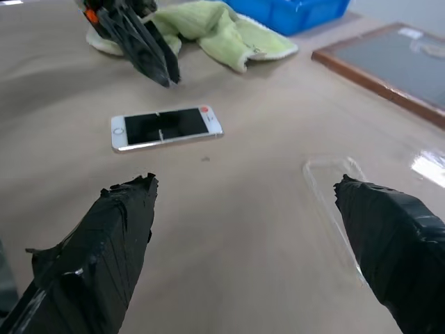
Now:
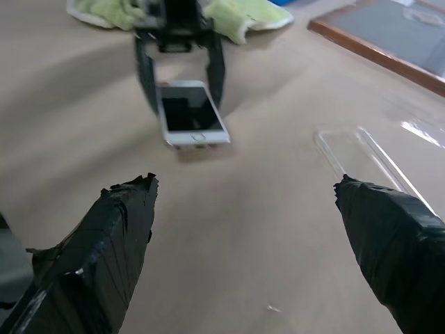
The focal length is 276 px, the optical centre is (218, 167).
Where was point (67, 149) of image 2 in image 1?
[61, 167]
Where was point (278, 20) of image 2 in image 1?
[281, 51]
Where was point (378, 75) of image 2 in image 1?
[379, 107]
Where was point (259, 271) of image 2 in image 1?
[226, 300]
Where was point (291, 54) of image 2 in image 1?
[291, 84]
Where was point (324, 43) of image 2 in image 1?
[326, 73]
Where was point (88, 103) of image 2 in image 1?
[88, 125]
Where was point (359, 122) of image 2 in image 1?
[352, 153]
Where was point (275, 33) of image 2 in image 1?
[277, 63]
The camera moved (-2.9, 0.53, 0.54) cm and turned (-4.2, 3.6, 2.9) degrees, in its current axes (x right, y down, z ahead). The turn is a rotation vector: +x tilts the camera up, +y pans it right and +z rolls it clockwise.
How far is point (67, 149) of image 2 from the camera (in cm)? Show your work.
Match in image 1: (61, 167)
Lens distortion: small
Corrected for the turn = (61, 167) rotated by (4.2, -3.6, -2.9) degrees = (37, 155)
Parallax in x = 37 - 67 = -30 px
Pixels from centre = 37 - 218 = -181 px
Depth = (focal length * move right - pixels from centre * move ahead) / parallax = (276 * (-2.9) - (-181) * 0.54) / (-30) = (-800.4 - (-97.74)) / (-30) = -702.66 / (-30) = 23.4 cm
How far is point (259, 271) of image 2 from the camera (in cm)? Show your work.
Match in image 1: (226, 300)
Lens distortion: small
Corrected for the turn = (226, 300) rotated by (4.2, -3.6, -2.9) degrees = (215, 276)
Parallax in x = 215 - 259 = -44 px
Pixels from centre = 215 - 218 = -3 px
Depth = (focal length * move right - pixels from centre * move ahead) / parallax = (276 * (-2.9) - (-3) * 0.54) / (-44) = (-800.4 - (-1.62)) / (-44) = -798.78 / (-44) = 18.2 cm
